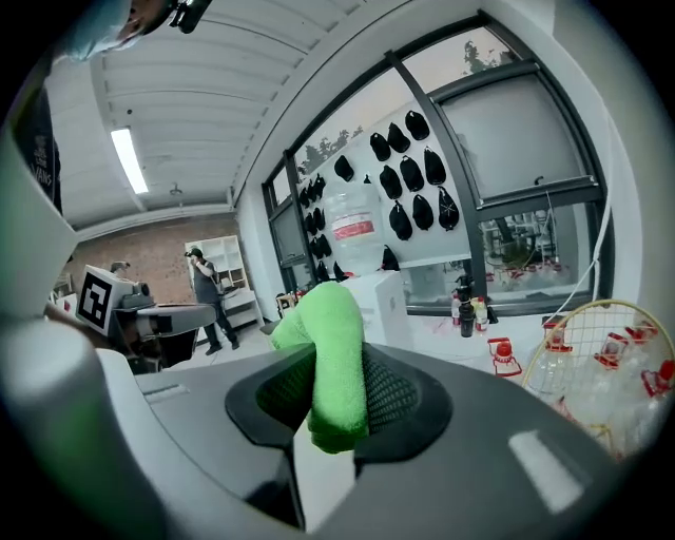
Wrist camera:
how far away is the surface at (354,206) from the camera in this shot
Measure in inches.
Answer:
27.5 inches
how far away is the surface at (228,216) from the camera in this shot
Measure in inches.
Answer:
119.2 inches
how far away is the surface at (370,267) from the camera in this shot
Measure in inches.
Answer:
30.1 inches
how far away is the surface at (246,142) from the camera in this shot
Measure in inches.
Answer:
70.5 inches
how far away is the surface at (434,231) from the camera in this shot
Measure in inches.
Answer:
39.5 inches
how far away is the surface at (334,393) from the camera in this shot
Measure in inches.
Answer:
3.2 inches
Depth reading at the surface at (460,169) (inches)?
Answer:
28.1 inches
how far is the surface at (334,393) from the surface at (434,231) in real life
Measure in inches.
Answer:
46.4 inches
